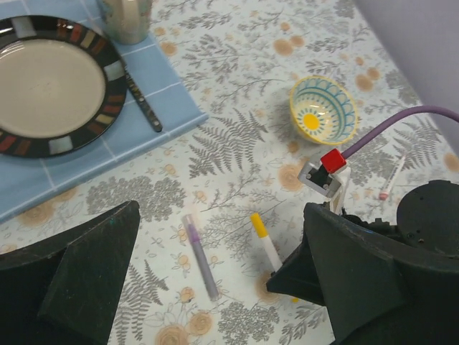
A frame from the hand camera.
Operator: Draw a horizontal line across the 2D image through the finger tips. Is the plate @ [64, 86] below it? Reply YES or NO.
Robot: NO
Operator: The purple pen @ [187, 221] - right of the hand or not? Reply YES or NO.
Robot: NO
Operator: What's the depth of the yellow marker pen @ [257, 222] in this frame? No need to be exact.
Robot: 15 inches
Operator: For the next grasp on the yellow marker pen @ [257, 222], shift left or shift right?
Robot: right
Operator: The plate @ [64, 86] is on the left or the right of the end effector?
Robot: left
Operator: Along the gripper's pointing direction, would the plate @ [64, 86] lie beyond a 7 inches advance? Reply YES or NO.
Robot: YES
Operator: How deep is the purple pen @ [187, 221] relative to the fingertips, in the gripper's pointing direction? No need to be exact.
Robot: 5 inches
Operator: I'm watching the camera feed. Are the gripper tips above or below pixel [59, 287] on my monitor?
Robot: above
